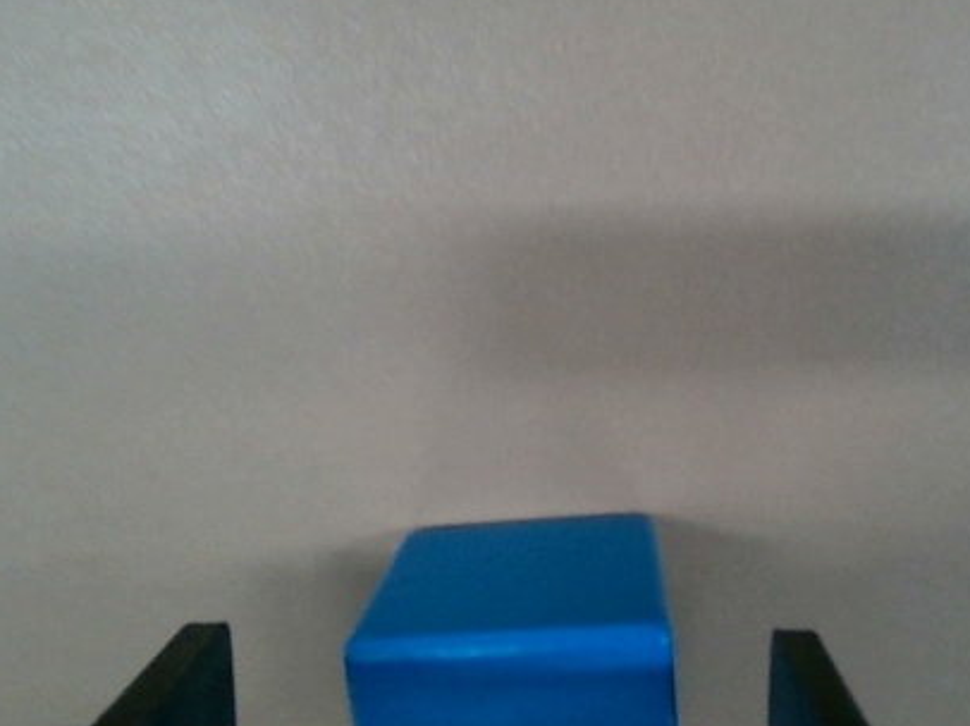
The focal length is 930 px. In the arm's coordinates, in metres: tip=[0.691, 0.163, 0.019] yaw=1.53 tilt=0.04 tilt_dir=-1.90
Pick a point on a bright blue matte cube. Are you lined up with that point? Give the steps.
Bright blue matte cube: at (517, 698)
Going straight down, the gripper lands at: (511, 652)
Offset right in the picture ≈ 0.003 m
Offset up in the picture ≈ 0.002 m
Picture right, in the arm's axes = (cos(yaw), sin(yaw)) = (cos(1.53), sin(1.53)) = (0.041, 0.999)
Picture up, in the arm's axes = (-sin(yaw), cos(yaw)) = (-0.999, 0.041)
Move = offset right × picture right + offset up × picture up = 0.003 × (0.041, 0.999) + 0.002 × (-0.999, 0.041) = (-0.002, 0.003) m
New position = tip + move = (0.691, 0.163) + (-0.002, 0.003) = (0.689, 0.166) m
Length of the move = √((-0.002)² + 0.003²) = 0.004 m
Lined up (within 0.02 m)? 0.004 < 0.02, so yes
